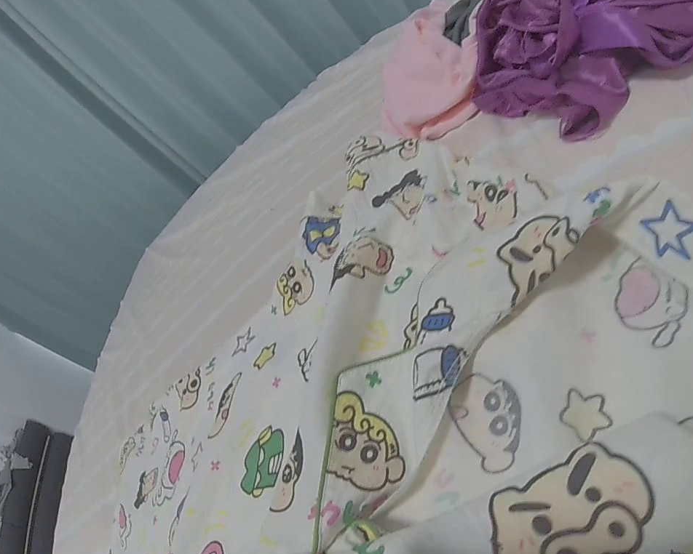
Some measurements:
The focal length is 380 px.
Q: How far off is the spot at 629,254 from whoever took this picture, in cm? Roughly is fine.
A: ~15 cm
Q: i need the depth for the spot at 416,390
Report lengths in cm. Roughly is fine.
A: ~17 cm
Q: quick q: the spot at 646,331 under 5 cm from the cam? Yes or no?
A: No
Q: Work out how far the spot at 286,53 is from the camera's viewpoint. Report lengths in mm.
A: ~1383 mm
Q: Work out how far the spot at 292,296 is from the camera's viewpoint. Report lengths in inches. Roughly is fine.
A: ~13 in
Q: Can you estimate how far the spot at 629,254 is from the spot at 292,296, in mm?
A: ~254 mm
